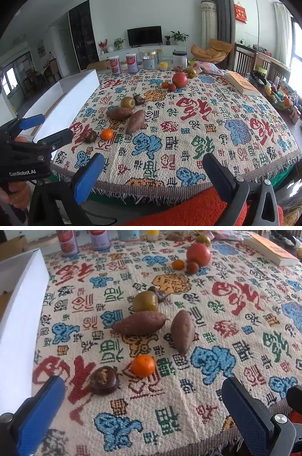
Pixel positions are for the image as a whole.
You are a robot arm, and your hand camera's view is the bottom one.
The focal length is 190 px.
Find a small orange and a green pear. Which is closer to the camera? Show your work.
Small orange: pixel (143, 365), depth ≈ 25.8 cm
Green pear: pixel (145, 301), depth ≈ 33.0 cm
Comparison: 25.8 < 33.0
Closer to the camera: small orange
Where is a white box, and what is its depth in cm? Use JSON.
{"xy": [0, 332], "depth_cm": 21.2}
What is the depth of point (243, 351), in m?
0.29
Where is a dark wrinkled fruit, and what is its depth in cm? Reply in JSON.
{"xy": [105, 380], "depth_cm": 24.5}
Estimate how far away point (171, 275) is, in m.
0.46
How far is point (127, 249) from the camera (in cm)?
60.1
